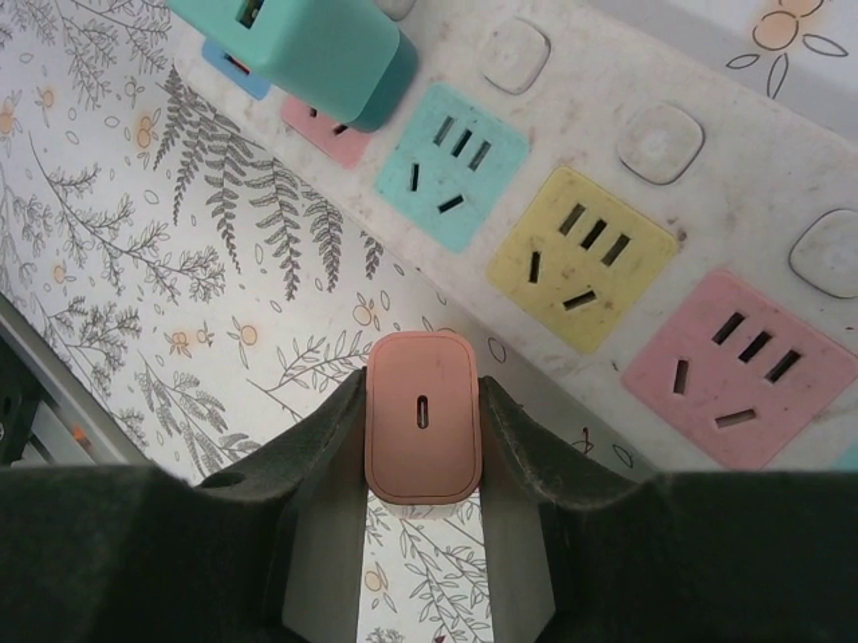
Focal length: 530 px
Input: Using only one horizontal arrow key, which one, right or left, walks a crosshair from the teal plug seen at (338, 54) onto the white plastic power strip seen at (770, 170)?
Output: right
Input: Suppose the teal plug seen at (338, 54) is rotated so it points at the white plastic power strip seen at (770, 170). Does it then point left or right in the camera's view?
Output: right
